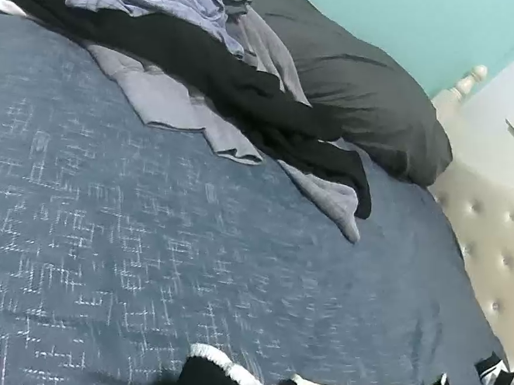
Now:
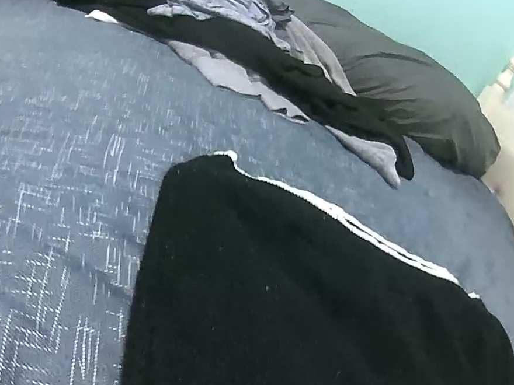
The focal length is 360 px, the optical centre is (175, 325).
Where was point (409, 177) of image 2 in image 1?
[364, 216]
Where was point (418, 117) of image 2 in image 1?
[372, 127]
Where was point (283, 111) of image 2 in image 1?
[232, 152]
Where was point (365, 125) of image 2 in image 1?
[325, 162]
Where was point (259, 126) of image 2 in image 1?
[204, 199]
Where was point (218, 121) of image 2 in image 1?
[149, 211]
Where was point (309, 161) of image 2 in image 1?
[264, 248]
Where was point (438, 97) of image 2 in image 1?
[397, 107]
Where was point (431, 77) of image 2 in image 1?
[392, 84]
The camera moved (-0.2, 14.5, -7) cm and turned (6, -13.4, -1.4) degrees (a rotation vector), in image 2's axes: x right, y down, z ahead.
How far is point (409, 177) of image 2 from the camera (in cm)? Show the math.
In image 1: (364, 216)
Lens distortion: too large to triangulate
Estimated depth ≈ 48.7 cm
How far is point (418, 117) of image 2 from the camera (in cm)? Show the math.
In image 1: (372, 127)
Lens distortion: too large to triangulate
Estimated depth ≈ 64.9 cm
